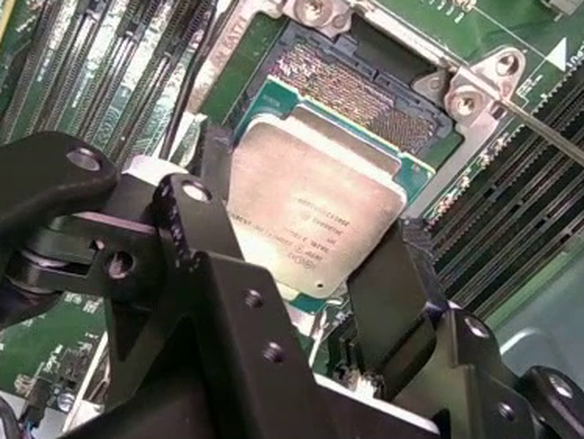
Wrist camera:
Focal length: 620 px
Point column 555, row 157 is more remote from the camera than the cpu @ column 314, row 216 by 2.2 cm.
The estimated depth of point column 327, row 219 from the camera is 14.8 cm.
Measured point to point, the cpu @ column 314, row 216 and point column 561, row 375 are 6.2 cm apart.
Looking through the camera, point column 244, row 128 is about 13.8 cm away.
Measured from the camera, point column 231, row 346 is 7.5 cm away.
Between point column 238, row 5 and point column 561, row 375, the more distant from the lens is point column 238, row 5.
